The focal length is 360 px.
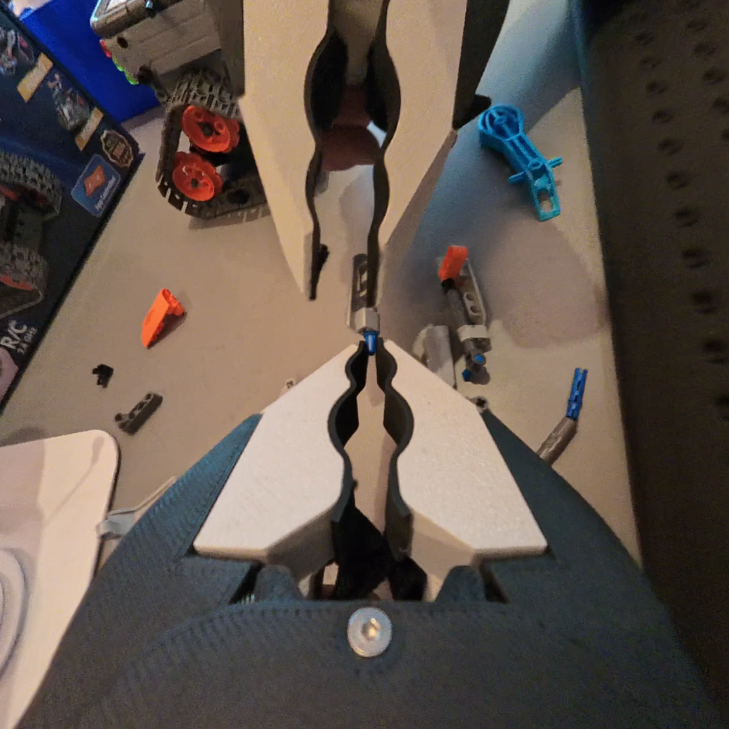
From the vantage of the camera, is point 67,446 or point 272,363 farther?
point 67,446

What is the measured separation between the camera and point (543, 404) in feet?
0.527

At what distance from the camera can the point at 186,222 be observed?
1.045 feet

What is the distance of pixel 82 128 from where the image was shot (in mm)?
344

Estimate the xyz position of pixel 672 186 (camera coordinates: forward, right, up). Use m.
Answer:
(0.163, 0.139, 0.079)

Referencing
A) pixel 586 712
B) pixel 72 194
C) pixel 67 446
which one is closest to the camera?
pixel 586 712

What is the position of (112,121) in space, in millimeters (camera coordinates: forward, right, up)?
(366, -241, 231)

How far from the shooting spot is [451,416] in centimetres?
9.3

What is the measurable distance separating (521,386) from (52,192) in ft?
1.333

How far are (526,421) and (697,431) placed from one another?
0.190 ft

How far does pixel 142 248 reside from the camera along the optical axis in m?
0.326

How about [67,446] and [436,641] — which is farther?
[67,446]

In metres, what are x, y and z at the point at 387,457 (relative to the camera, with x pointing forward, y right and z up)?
(0.175, 0.012, -0.047)

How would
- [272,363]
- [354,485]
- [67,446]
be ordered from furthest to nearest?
[67,446] > [272,363] > [354,485]

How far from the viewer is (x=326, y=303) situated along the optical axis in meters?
0.230

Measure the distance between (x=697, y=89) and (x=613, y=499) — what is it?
0.666 feet

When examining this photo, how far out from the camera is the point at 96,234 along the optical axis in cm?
35.9

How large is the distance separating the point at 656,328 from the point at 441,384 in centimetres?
10.3

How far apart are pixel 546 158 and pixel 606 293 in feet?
0.331

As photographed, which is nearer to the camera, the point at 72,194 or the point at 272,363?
the point at 272,363

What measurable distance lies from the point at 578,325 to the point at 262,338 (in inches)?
7.12

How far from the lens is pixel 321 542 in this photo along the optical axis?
68mm

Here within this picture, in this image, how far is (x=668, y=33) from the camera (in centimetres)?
20.0
